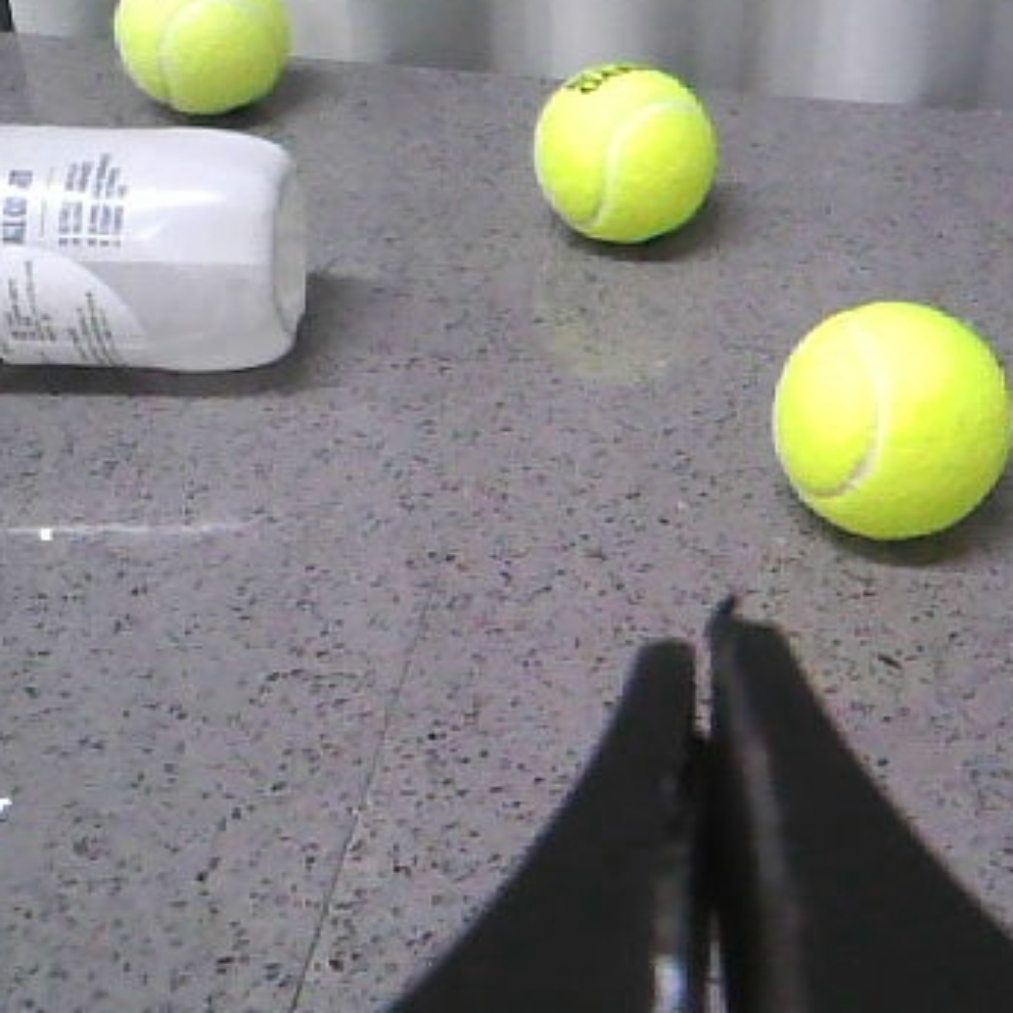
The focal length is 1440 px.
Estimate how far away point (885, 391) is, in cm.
37.9
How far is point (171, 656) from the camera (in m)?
0.362
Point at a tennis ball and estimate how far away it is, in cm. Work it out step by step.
Location: (894, 406)
Endpoints: (894, 303), (894, 538)
Size in pixels = 538 - 303 = 235 px
Real size ≈ 6.4 cm
Distance from the camera = focal length × real size / size in pixels = 1440 × 6.4 / 235 = 39.2 cm
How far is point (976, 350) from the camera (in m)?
0.395
